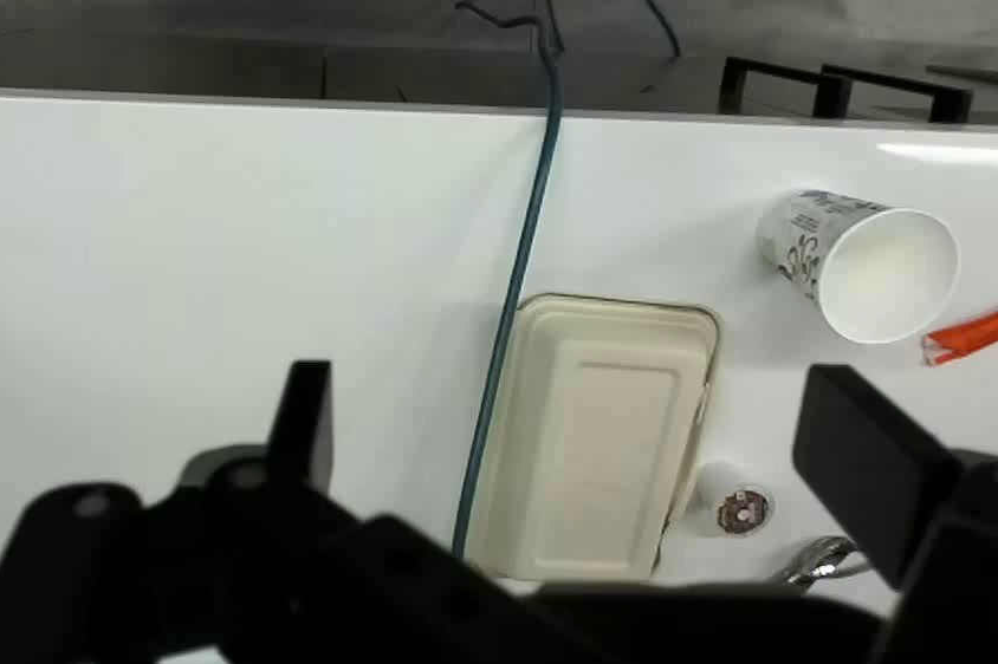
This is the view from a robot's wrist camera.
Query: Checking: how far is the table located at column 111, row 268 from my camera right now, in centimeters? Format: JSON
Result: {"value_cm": 59.9}
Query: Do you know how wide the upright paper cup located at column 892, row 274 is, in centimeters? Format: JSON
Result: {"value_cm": 8.4}
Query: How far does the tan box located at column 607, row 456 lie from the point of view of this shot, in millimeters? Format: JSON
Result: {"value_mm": 595}
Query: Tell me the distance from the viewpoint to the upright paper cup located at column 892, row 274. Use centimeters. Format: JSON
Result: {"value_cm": 53.6}
